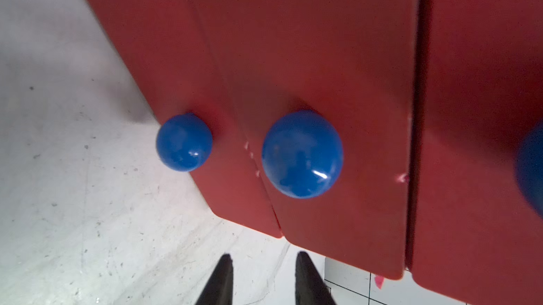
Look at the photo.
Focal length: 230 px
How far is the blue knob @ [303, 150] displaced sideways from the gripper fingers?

Right: 0.017 m

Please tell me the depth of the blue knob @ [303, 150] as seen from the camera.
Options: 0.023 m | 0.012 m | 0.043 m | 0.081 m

0.081 m

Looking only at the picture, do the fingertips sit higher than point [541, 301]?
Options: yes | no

yes

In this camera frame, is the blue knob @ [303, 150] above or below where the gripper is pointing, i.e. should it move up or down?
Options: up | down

up

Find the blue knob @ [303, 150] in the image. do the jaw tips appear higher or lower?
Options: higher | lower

lower

